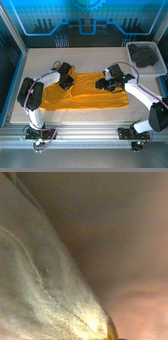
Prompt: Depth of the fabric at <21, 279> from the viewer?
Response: Approximately 9.2 cm.

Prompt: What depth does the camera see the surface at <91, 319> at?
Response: 10.1 cm.

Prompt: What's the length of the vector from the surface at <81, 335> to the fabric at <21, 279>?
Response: About 4.1 cm.

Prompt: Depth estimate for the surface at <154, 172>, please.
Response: 8.6 cm, roughly.

